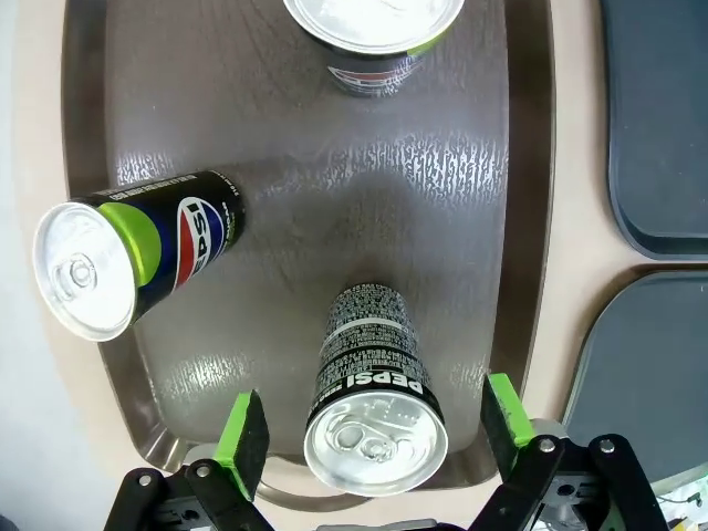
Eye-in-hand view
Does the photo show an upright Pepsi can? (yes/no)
yes
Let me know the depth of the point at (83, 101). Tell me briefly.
The depth is 19.6 centimetres.
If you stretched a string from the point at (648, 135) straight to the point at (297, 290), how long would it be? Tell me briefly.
25.3 centimetres
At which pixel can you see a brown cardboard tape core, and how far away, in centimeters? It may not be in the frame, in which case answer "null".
null
